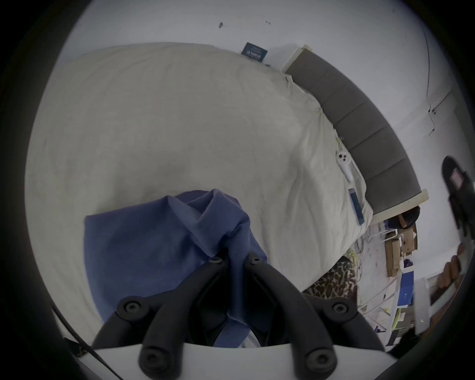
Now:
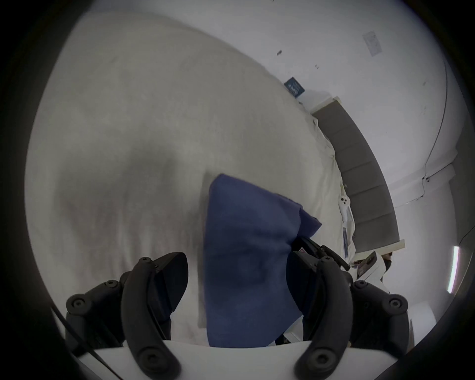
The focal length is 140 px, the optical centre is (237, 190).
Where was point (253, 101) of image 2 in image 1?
[172, 96]
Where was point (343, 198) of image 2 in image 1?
[341, 154]
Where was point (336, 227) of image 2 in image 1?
[335, 194]
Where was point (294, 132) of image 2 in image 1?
[243, 102]
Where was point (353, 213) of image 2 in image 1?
[360, 168]
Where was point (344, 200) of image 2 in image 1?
[342, 157]
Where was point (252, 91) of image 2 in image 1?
[172, 85]
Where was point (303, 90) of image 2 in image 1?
[265, 51]
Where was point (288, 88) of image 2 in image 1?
[248, 55]
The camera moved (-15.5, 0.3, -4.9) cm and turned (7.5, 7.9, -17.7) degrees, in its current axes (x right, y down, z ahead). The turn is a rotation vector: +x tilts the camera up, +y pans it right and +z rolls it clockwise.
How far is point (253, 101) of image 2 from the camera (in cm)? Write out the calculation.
Same point in image 1: (172, 96)
Lens distortion: too large to triangulate
Estimated depth: about 30.6 cm
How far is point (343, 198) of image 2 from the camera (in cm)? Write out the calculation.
Same point in image 1: (341, 154)
Lens distortion: too large to triangulate
Estimated depth: about 57.5 cm
